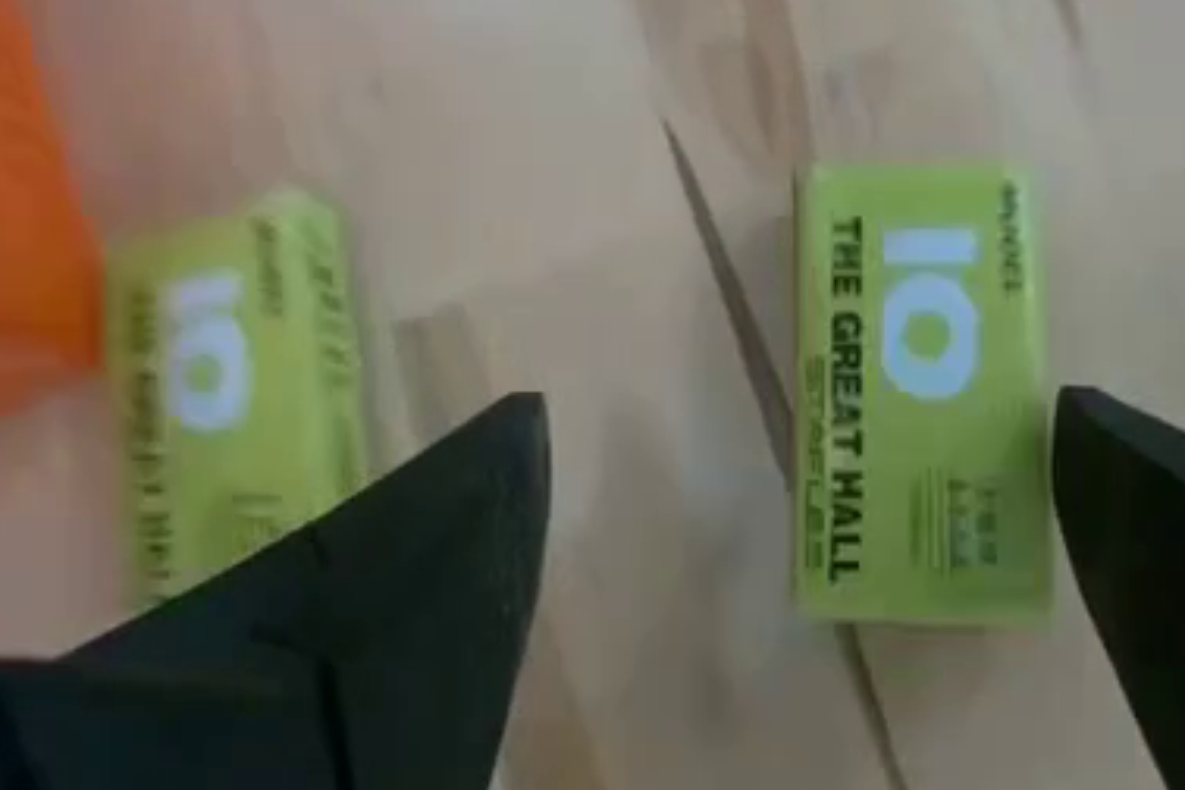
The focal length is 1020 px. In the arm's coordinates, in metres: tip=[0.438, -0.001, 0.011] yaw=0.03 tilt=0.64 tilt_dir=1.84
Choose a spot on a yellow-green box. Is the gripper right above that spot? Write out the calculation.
Yellow-green box: pixel (916, 393)
Spot straight below the gripper: (831, 455)
Gap right in the image ≈ 0.010 m
Gap up in the image ≈ 0.007 m
Image right, in the arm's axes = (cos(yaw), sin(yaw)) = (cos(0.03), sin(0.03)) = (1.000, 0.030)
Image up, in the arm's axes = (-sin(yaw), cos(yaw)) = (-0.030, 1.000)
Move = gap right · image right + gap up · image up = 0.010 · (1.000, 0.030) + 0.007 · (-0.030, 1.000) = (0.010, 0.007) m
New position = tip + move = (0.438, -0.001) + (0.010, 0.007) = (0.448, 0.006) m
Distance to move = √(0.010² + 0.007²) = 0.012 m
Lined up (within 0.02 m)? 0.012 < 0.02, so yes
